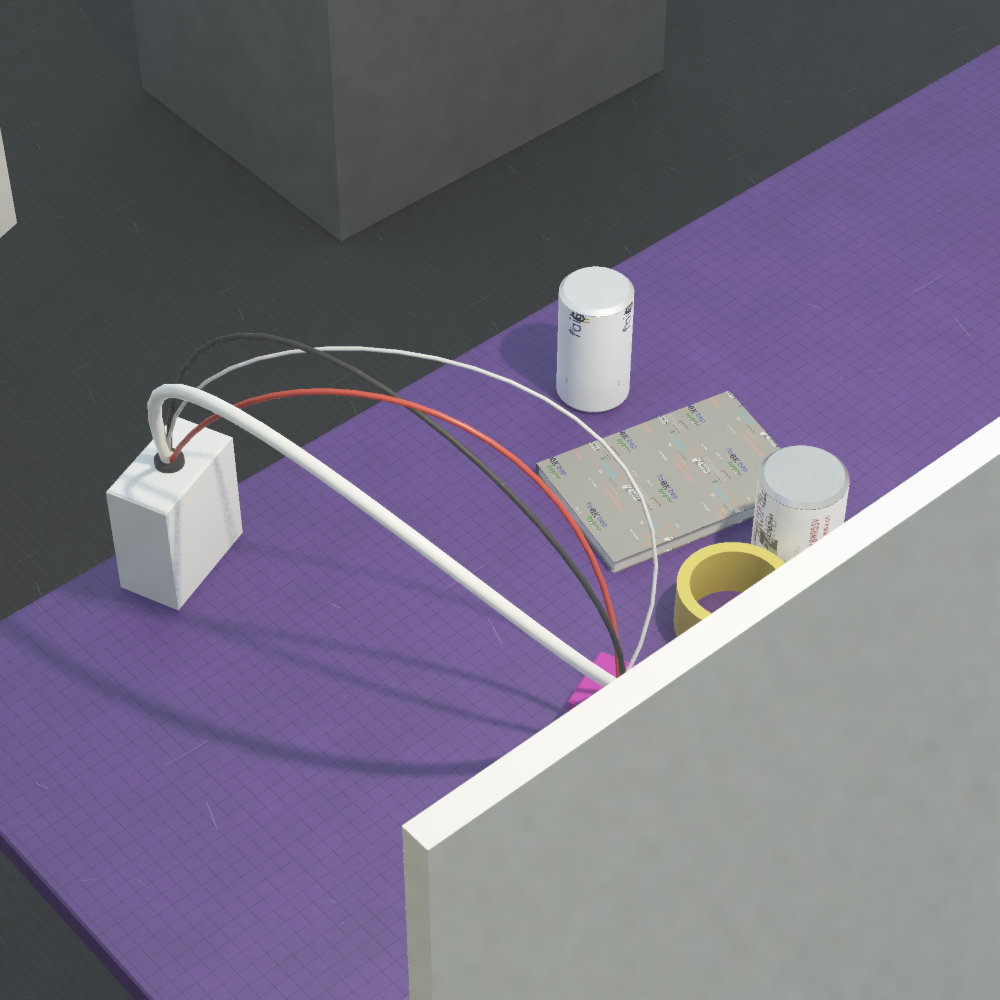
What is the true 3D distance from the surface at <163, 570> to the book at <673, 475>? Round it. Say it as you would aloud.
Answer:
Forty-five centimetres.
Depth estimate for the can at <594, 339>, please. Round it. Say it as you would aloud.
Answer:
Two hundred fourteen centimetres.
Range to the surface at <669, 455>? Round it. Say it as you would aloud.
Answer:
Two hundred fifteen centimetres.
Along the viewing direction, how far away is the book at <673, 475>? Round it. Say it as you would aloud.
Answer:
Two hundred fourteen centimetres.
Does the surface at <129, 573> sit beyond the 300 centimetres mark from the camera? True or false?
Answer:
False.
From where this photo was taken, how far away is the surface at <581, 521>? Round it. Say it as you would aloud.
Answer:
Two hundred ten centimetres.
